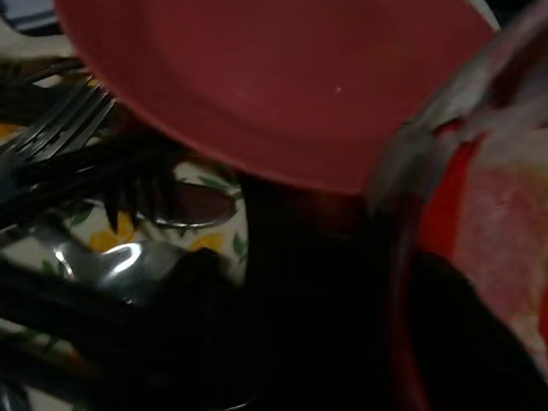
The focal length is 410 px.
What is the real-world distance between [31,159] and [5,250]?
0.116 ft

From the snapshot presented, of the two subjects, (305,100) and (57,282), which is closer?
(57,282)

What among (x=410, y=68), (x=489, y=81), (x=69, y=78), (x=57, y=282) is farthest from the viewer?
(x=410, y=68)

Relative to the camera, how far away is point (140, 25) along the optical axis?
6.67 inches

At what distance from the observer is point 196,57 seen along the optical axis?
0.179 m

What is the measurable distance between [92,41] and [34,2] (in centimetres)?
8.0

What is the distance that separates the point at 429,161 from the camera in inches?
3.96

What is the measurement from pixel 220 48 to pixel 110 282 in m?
0.118

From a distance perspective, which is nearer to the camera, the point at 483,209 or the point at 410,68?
the point at 483,209

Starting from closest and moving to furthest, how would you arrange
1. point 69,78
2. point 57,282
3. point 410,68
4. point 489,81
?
1. point 489,81
2. point 57,282
3. point 69,78
4. point 410,68

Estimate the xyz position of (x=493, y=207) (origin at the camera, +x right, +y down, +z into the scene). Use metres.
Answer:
(0.068, 0.001, 0.126)

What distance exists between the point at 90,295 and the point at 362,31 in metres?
0.191

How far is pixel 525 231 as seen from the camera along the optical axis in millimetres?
140

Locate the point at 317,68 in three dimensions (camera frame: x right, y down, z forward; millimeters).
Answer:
(21, -68, 199)

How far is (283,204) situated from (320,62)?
0.087m

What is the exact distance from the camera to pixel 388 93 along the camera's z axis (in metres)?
0.202

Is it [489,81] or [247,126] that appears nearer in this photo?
[489,81]

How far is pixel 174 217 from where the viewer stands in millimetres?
143

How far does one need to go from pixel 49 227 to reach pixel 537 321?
167 millimetres

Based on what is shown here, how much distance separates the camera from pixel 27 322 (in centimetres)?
11.1

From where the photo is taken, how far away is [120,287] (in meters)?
0.125

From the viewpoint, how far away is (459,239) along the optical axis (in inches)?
4.78

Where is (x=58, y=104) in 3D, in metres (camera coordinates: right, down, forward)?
(-0.085, -0.040, 0.156)
